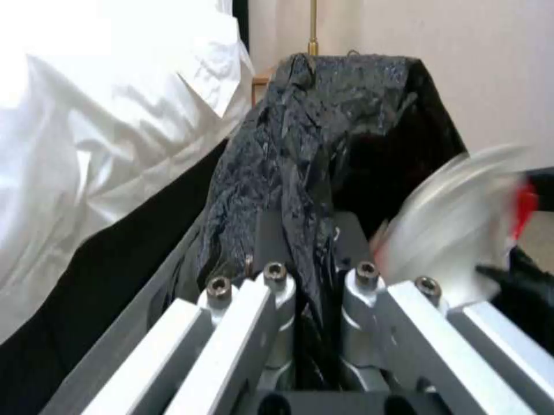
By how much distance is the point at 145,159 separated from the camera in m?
0.475

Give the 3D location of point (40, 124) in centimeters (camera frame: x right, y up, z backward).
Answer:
(-26.4, 6.9, -31.3)

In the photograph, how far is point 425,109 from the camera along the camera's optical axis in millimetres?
161

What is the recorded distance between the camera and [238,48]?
640 mm

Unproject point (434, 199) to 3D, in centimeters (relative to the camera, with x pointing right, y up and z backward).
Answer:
(9.2, 0.3, -16.3)

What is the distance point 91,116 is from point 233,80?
1.078 ft

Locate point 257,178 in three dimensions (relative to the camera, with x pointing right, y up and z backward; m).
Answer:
(-0.009, 0.010, -0.134)

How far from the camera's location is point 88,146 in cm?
37.5

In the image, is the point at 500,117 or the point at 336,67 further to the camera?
the point at 500,117

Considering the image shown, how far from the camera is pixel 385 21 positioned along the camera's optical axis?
1047 millimetres

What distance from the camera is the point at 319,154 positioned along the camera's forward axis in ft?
0.410

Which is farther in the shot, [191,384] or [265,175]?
[265,175]

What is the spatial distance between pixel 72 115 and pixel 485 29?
1.234 meters

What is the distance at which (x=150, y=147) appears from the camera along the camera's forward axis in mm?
483

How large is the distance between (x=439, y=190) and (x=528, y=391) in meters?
0.115

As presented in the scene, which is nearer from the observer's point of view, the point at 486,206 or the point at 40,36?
the point at 486,206

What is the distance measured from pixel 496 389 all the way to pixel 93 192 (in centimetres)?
44.1

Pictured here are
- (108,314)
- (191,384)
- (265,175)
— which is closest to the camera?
(191,384)

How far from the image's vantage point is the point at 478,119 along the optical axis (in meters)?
1.070

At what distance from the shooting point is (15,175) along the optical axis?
284 millimetres

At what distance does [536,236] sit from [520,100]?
1.223 ft

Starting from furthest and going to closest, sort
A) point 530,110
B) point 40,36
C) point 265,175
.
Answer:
point 530,110 > point 40,36 > point 265,175

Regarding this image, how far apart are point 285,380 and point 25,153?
1.131ft
